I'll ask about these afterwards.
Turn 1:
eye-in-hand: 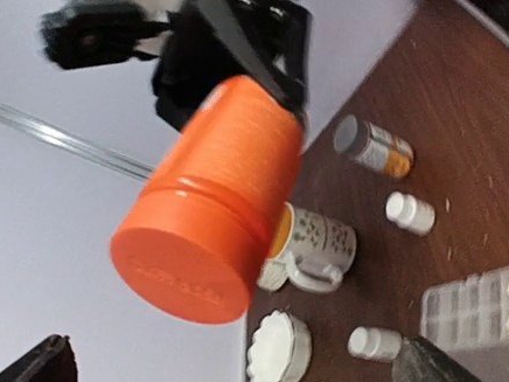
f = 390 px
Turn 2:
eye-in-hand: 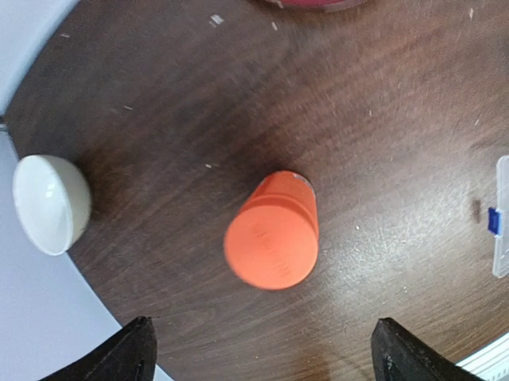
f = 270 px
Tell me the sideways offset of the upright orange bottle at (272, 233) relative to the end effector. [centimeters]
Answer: Right by 0.4 cm
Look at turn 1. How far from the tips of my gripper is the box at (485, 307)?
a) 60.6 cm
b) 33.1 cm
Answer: b)
